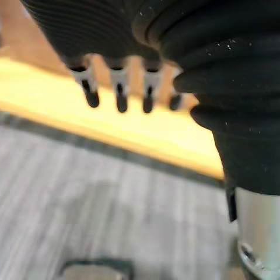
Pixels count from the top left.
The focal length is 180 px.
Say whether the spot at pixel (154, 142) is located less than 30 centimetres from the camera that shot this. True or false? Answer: False.
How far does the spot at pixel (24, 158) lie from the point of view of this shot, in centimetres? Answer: 51.3 centimetres.
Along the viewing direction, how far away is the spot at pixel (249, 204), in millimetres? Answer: 67 millimetres.
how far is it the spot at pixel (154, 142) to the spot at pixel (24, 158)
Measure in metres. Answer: 0.397 metres.
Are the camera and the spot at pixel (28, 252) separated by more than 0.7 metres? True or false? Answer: False.
